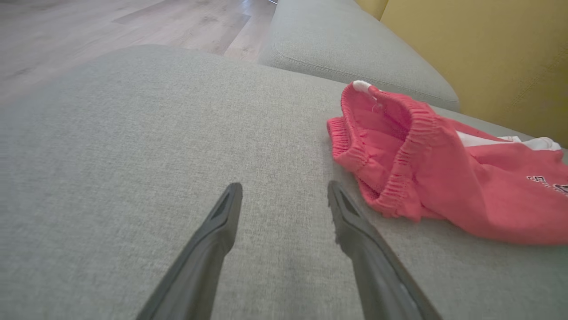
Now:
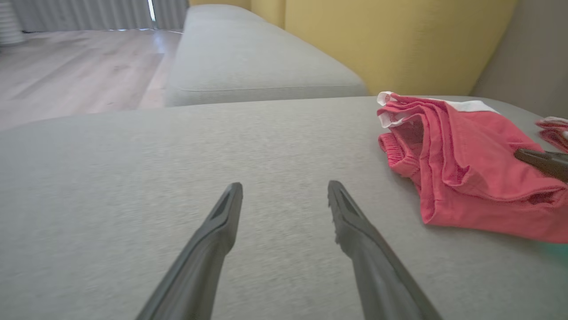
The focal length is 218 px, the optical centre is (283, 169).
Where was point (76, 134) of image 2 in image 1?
[207, 68]
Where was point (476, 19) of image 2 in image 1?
out of view
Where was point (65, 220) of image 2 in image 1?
[211, 139]
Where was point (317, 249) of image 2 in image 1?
[435, 243]
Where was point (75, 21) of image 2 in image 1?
out of view
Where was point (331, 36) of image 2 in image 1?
[435, 42]
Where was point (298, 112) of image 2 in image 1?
hidden
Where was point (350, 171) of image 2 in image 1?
hidden
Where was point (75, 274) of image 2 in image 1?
[224, 188]
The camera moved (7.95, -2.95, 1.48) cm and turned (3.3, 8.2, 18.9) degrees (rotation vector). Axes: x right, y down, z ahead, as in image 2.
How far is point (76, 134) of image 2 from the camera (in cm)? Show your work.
Same point in image 1: (207, 68)
Lens distortion: too large to triangulate
Depth ≈ 26.3 cm
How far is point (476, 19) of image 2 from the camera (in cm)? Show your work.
Same point in image 1: out of view, so can't triangulate
Depth ≈ 49.2 cm
